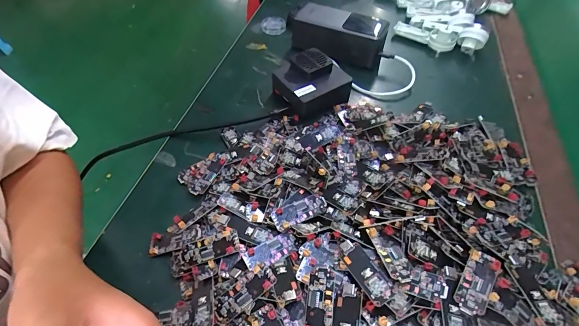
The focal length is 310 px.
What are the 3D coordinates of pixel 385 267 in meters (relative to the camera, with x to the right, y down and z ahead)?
(0.070, 0.076, 0.227)

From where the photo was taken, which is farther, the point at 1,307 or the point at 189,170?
the point at 189,170

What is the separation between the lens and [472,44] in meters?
0.469

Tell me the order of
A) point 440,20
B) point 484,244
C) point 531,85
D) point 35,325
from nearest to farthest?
point 35,325, point 484,244, point 531,85, point 440,20

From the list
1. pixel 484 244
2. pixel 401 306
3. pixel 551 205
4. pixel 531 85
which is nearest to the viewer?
pixel 401 306

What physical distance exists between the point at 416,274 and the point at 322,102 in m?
0.223

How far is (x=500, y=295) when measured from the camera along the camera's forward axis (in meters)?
0.215

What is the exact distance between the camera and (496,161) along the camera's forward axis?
323 mm

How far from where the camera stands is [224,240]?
0.260 metres

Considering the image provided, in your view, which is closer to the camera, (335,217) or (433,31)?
(335,217)

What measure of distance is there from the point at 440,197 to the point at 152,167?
0.953 ft

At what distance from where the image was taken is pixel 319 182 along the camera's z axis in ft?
0.957

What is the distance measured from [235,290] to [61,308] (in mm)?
109

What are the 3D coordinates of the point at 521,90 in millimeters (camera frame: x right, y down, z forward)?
(324, -101, 438)

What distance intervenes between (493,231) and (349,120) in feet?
0.607

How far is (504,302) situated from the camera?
214 mm

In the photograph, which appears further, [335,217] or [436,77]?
[436,77]

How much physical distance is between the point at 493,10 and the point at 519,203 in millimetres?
453

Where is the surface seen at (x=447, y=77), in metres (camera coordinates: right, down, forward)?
(0.229, -0.123, 0.453)

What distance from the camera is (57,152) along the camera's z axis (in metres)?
0.336

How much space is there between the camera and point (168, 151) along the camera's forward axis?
0.354 metres

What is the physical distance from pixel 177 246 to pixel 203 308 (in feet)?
0.197

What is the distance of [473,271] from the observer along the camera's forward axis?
0.226 metres
